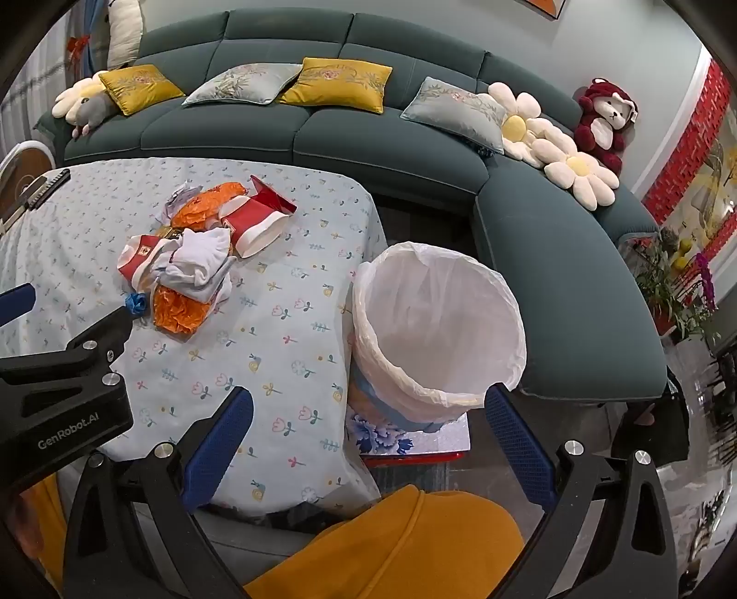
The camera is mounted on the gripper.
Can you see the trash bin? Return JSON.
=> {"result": true}
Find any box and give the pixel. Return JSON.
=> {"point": [415, 443]}
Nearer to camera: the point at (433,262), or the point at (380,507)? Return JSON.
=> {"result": "point at (380,507)"}
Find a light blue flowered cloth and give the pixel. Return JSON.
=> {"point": [286, 350]}
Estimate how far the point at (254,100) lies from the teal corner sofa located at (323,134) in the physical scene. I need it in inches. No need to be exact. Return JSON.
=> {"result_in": 14}
